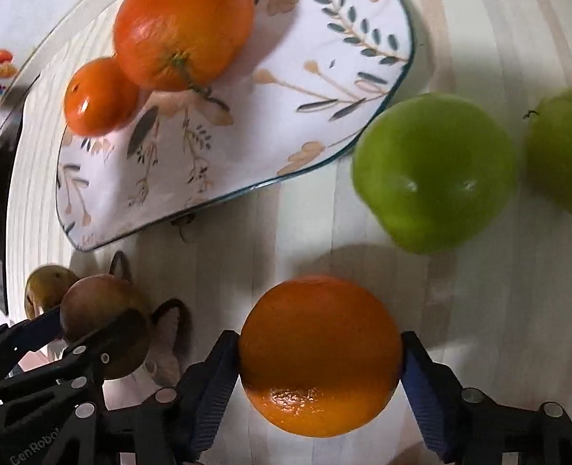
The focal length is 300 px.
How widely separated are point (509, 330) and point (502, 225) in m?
0.048

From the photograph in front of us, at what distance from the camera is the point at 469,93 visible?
0.370 feet

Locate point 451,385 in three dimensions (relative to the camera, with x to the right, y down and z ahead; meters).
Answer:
(0.048, 0.045, 0.069)

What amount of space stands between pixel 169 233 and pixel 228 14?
127 millimetres

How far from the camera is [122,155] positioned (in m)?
0.190

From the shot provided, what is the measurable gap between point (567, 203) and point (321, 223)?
0.109 m

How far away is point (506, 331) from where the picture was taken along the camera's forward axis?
101 mm

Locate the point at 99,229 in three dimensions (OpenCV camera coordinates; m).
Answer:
(-0.129, -0.005, 0.177)

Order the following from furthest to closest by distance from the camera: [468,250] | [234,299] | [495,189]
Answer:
[234,299] > [468,250] > [495,189]

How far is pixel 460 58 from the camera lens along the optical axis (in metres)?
0.114

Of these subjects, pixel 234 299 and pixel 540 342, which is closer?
pixel 540 342

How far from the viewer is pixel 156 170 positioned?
173 mm

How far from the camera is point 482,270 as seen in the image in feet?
0.355

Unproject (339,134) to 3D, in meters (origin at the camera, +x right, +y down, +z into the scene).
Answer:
(0.021, -0.040, 0.115)

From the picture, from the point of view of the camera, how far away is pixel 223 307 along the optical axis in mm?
157

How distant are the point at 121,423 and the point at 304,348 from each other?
2.47 inches

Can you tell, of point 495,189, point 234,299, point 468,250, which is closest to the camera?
point 495,189

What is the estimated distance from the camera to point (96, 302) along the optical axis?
140mm

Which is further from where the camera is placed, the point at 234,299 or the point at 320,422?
the point at 234,299

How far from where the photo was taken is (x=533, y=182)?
0.328ft

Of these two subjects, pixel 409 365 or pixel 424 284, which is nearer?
pixel 409 365

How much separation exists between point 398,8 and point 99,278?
21.3 centimetres

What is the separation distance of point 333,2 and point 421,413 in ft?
0.643
